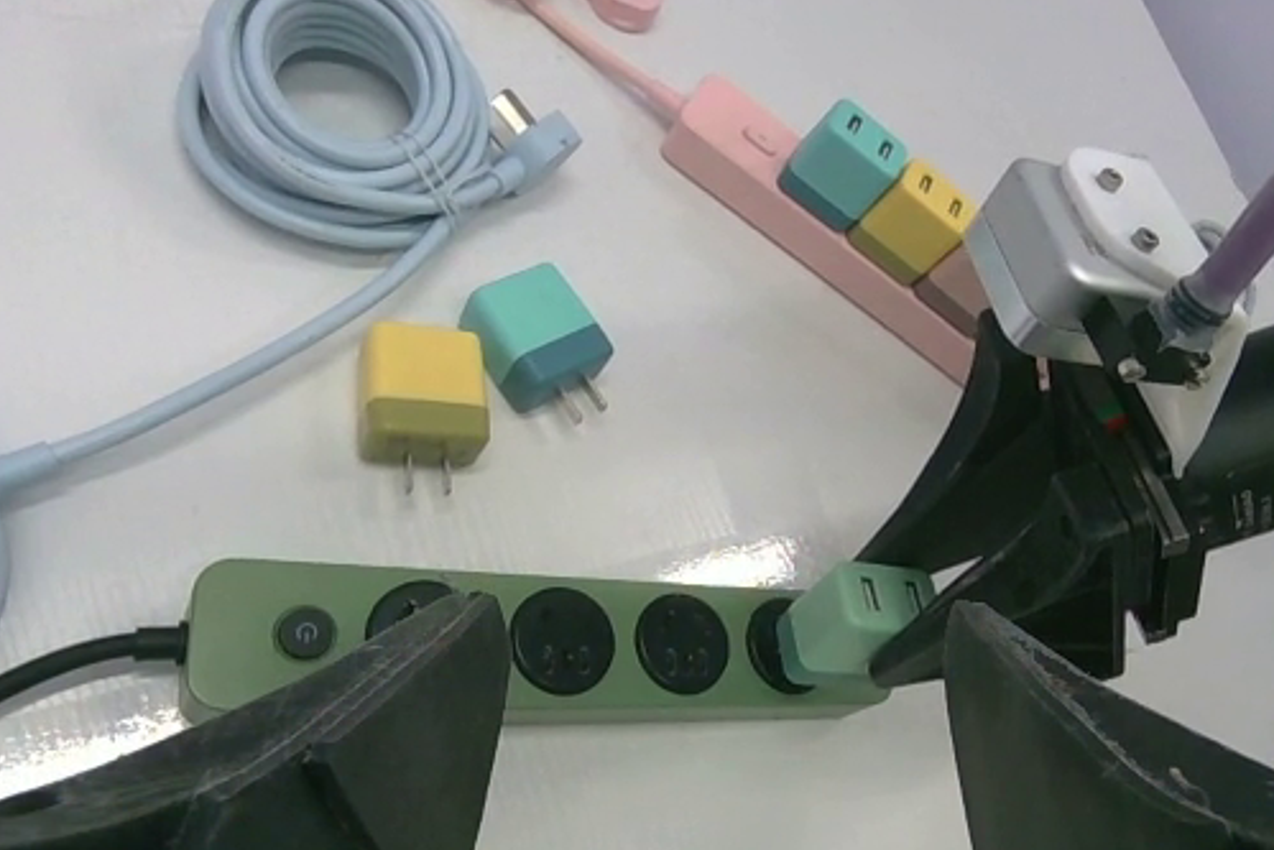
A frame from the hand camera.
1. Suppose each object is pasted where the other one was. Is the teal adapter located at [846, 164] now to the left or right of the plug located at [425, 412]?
left
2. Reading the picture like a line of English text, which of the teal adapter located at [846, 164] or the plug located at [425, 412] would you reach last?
the teal adapter
